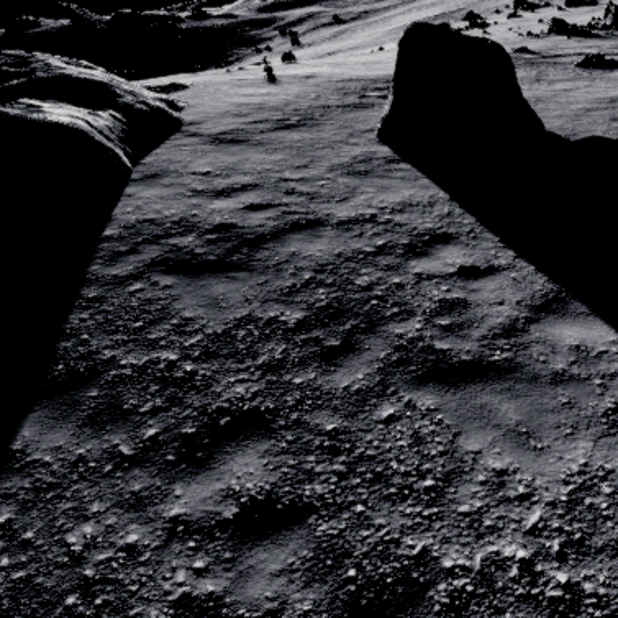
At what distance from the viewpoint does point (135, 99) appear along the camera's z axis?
14276 millimetres

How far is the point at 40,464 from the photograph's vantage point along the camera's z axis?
5593mm

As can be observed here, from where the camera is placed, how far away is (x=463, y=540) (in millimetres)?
4294

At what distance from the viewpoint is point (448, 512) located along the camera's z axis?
449 centimetres

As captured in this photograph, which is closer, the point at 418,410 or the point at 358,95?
the point at 418,410

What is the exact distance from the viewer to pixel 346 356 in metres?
6.09

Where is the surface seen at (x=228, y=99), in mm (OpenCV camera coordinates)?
(-2628, -6916, 16862)

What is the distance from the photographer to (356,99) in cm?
1586

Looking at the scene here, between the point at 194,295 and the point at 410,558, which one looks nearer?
the point at 410,558

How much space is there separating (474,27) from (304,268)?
1865 inches

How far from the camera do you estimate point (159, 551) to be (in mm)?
4720

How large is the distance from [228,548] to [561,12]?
52.8m

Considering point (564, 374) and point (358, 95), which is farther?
point (358, 95)

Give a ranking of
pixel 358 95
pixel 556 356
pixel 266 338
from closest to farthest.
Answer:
pixel 556 356
pixel 266 338
pixel 358 95

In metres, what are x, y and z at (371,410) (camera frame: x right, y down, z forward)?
(0.65, 1.00, 5.46)

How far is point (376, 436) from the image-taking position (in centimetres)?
521

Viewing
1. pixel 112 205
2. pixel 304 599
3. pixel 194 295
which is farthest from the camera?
pixel 112 205

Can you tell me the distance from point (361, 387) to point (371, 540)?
63.4 inches

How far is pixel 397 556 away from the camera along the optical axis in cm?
431

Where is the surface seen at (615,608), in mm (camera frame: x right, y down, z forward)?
(2125, 2050, 3716)

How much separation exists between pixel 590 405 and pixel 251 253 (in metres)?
5.10

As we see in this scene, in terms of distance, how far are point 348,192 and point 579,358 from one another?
17.6 feet

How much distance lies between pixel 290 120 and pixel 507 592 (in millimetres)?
12523
